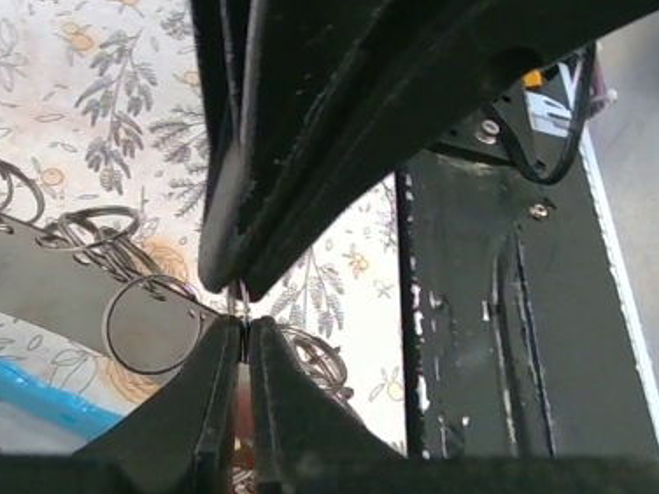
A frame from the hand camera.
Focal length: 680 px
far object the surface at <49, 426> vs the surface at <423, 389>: surface at <423, 389>
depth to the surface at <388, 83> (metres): 0.098
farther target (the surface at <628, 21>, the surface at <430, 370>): surface at <430, 370>
